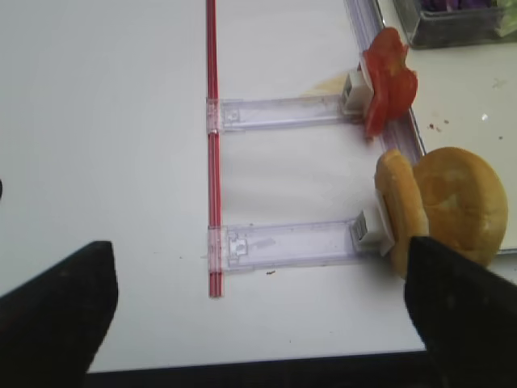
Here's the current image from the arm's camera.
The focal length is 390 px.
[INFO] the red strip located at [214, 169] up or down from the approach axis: down
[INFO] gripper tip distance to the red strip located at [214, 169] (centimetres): 25.3
